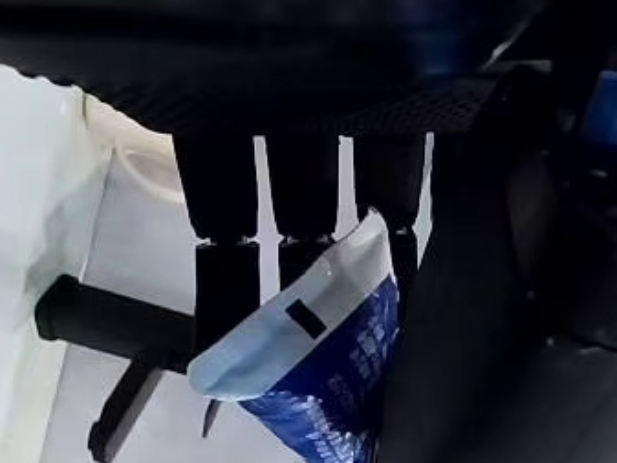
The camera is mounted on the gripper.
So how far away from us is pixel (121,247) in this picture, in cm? 57.4
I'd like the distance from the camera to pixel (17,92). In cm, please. 46.0
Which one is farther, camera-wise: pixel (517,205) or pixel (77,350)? pixel (77,350)
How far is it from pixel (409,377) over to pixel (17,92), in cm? 46.3
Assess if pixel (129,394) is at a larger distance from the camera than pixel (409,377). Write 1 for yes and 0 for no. 1
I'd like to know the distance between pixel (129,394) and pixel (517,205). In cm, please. 45.9
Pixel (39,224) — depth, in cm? 47.5
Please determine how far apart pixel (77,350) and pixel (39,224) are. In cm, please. 16.7
